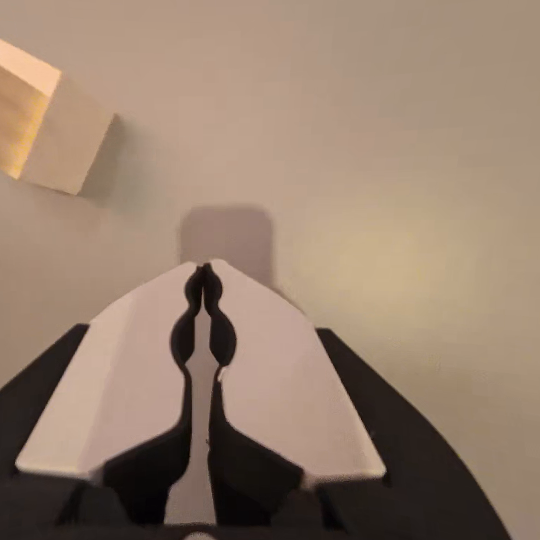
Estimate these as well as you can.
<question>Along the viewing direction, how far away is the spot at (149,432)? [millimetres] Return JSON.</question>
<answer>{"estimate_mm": 64}</answer>
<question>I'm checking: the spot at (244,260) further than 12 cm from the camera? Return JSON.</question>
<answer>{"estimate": true}</answer>
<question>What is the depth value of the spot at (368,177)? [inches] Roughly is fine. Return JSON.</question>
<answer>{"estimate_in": 8}</answer>
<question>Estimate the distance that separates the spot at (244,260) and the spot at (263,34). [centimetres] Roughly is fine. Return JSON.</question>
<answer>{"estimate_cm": 11}</answer>
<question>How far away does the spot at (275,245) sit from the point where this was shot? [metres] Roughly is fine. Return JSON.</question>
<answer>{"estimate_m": 0.20}</answer>
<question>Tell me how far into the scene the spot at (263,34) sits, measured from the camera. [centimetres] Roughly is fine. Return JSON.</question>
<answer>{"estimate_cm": 20}</answer>
